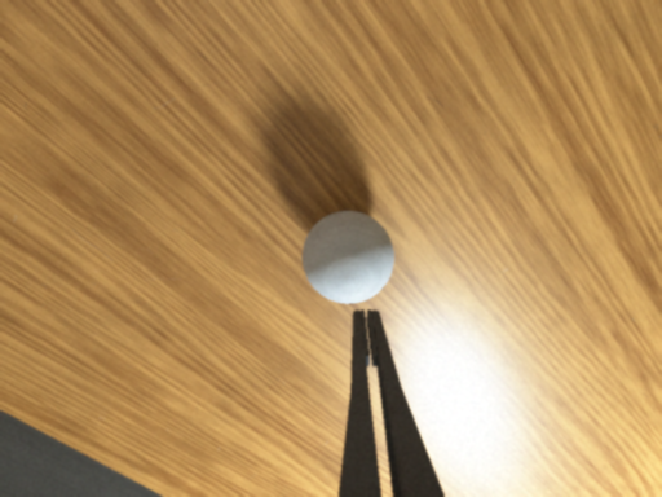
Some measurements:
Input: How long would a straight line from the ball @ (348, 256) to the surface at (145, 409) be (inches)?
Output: 10.8 inches
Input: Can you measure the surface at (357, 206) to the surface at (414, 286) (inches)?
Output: 3.0 inches
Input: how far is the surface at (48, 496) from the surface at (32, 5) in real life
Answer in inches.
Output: 21.0 inches
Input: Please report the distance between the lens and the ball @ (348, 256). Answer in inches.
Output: 7.8 inches
